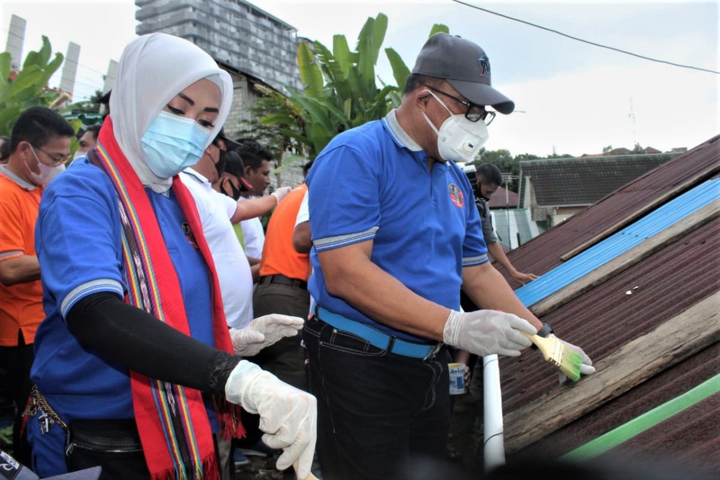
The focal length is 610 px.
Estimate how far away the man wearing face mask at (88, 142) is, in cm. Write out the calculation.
Edge pixels: (100, 124), (72, 160)
True size ≈ 31.8 cm
Apparent size = sqrt((100 - 72)^2 + (160 - 124)^2) = 46 px
Depth = focal length * true size / apparent size = 610 * 31.8 / 46 = 421.7 cm
